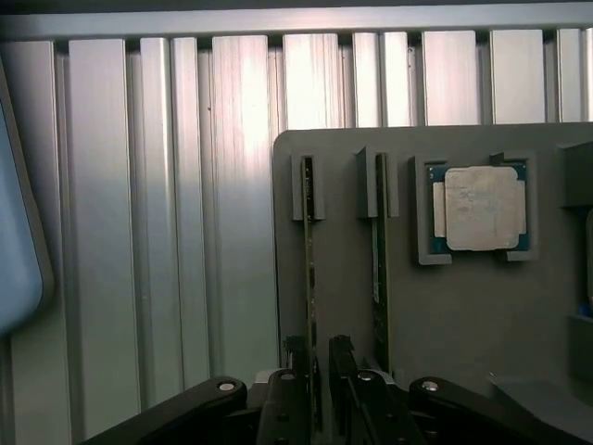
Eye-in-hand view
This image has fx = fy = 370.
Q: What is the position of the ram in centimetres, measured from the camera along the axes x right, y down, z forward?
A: (0.7, 1.3, 18.7)
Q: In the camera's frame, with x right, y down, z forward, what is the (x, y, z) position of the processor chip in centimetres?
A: (9.3, -0.9, 18.7)
